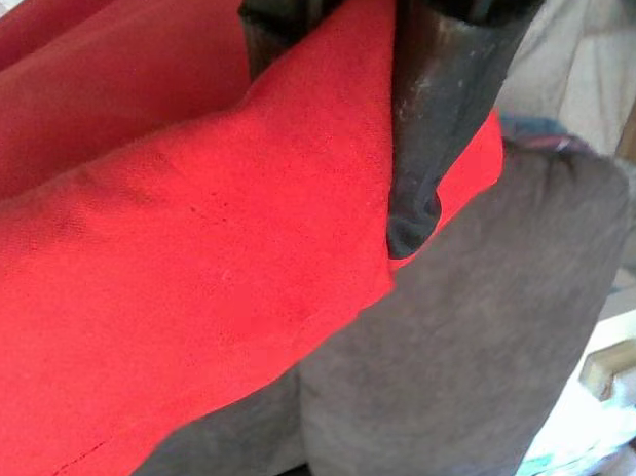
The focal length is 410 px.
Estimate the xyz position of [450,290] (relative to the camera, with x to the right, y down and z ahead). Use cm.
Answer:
(9.2, 3.7, 28.1)

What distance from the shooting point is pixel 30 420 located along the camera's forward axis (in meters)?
0.07

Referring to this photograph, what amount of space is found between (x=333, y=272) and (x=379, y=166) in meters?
0.02

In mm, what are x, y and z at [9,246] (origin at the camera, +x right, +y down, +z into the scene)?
(-47, 1, 61)

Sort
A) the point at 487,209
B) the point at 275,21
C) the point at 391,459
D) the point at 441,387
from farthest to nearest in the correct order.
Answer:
the point at 391,459 > the point at 441,387 > the point at 487,209 > the point at 275,21

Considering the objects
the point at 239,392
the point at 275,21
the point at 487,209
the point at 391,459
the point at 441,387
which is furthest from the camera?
the point at 391,459

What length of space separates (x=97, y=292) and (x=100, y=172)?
0.061 feet

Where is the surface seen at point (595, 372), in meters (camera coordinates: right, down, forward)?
(0.548, 0.267, 0.789)

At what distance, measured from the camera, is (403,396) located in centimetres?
35.1

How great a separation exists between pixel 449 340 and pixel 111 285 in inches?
11.11

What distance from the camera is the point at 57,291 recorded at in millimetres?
62

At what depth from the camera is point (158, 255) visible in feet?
0.20

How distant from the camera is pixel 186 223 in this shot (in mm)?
60

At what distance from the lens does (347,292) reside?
3.02 inches

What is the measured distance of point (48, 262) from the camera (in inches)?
2.40

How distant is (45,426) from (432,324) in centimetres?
26.4

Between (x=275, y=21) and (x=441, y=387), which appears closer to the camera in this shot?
(x=275, y=21)

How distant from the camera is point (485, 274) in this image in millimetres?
273

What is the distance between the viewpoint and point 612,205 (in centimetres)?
28.1

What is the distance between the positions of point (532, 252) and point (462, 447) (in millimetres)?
231

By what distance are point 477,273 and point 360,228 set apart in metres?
0.23

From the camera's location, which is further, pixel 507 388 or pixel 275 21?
pixel 507 388

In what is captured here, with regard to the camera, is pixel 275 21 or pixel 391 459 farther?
pixel 391 459
